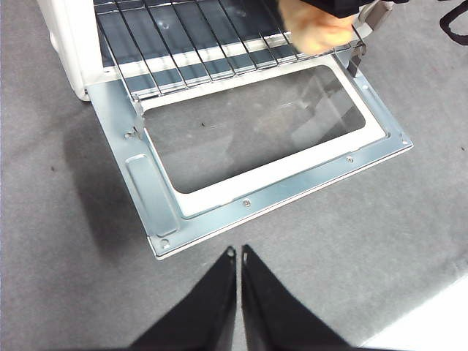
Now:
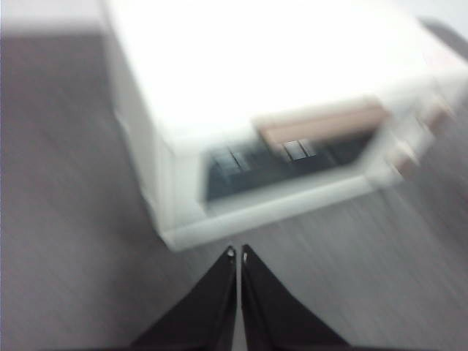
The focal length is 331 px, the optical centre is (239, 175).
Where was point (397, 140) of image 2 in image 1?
out of view
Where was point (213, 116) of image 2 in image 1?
out of view
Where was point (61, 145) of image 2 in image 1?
out of view
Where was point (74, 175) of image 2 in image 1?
out of view
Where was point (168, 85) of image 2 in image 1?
out of view
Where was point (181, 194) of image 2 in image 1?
[85, 14]
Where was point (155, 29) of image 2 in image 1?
out of view
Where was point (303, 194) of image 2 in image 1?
[257, 44]
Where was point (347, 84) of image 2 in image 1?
out of view
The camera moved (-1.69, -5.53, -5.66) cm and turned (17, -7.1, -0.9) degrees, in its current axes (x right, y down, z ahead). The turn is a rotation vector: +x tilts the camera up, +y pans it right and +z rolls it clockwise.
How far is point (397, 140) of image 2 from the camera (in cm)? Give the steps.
Match in image 1: out of view, so can't triangulate
Depth: about 41.4 cm
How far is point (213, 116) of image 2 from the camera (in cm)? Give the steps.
Match in image 1: out of view, so can't triangulate
Depth: about 25.9 cm
